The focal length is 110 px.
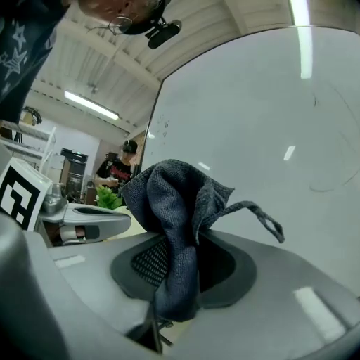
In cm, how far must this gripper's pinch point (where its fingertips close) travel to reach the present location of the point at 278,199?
14.9

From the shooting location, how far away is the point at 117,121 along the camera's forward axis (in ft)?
7.322

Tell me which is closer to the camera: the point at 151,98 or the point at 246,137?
the point at 246,137

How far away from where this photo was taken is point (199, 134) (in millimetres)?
240

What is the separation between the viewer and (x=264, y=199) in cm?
13.7

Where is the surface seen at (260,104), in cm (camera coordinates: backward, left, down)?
(-15.0, -15.7, -15.1)

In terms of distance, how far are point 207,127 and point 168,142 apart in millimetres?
134

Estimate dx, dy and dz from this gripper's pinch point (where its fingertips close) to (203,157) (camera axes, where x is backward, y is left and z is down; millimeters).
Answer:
(-118, -51, -102)

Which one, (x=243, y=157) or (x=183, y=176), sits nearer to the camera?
(x=183, y=176)

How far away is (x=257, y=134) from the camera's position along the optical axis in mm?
154

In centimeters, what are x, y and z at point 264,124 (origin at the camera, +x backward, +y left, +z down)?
(-14.5, -15.1, -10.0)

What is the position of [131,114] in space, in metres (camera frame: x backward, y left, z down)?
(-2.108, 1.133, -1.475)

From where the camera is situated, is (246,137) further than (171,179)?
Yes

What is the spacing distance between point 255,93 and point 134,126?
299.7cm

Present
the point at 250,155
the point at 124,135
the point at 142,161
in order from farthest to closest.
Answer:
the point at 124,135, the point at 142,161, the point at 250,155

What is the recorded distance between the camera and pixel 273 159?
0.134 meters

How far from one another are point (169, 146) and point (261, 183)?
0.254 m

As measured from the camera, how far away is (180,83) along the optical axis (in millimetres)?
341

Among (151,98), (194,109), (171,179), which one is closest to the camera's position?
(171,179)

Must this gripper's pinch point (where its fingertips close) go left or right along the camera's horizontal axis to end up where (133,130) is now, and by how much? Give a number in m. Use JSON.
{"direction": "left", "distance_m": 1.180}

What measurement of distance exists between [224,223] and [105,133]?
321.3 cm

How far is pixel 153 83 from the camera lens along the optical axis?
1.265 meters

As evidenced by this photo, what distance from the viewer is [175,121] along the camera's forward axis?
1.022ft

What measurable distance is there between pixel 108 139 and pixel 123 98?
1309 millimetres

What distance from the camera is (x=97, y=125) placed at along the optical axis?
2089 mm

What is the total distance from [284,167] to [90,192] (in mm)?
5316
